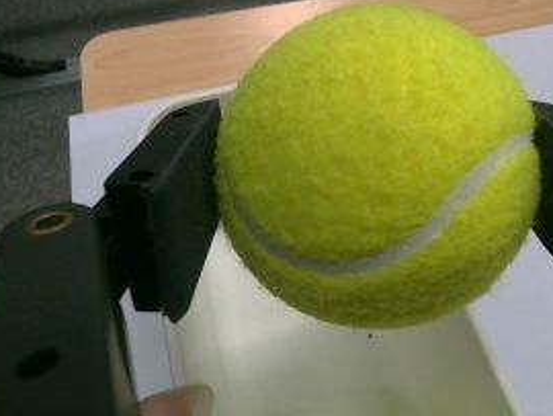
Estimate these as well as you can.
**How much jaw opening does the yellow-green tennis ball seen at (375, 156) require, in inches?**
2.1 inches.

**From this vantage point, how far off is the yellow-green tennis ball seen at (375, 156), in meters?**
0.061 meters.

